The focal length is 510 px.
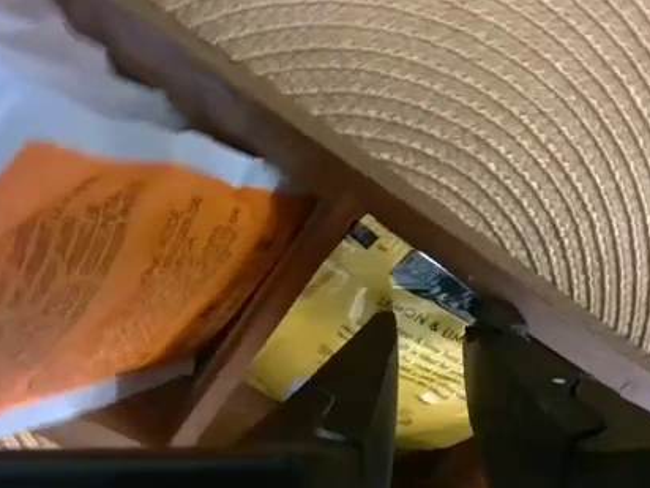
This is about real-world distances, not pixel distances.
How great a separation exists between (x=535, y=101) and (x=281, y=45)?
69mm

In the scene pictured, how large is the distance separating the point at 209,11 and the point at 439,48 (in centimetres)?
5.8

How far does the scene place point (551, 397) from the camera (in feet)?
0.213

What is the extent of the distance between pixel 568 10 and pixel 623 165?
0.154ft

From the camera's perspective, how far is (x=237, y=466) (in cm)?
3.6

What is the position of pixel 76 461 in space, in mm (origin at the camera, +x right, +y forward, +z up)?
(-17, 38, -15)

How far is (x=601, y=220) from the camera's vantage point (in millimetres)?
147

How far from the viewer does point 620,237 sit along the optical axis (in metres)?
0.149

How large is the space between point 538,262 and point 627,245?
1.16 inches

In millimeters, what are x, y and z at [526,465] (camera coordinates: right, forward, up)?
(28, 68, -31)

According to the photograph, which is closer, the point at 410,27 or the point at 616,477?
the point at 616,477

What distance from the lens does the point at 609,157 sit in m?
0.140

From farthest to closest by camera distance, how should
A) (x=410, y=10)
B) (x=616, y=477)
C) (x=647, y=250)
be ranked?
(x=647, y=250)
(x=410, y=10)
(x=616, y=477)

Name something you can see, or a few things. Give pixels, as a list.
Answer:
- yellow sachet (417, 343)

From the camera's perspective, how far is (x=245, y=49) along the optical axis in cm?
13.2

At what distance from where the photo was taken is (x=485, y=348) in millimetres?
85

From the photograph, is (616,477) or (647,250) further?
(647,250)

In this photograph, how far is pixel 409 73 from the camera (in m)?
0.134
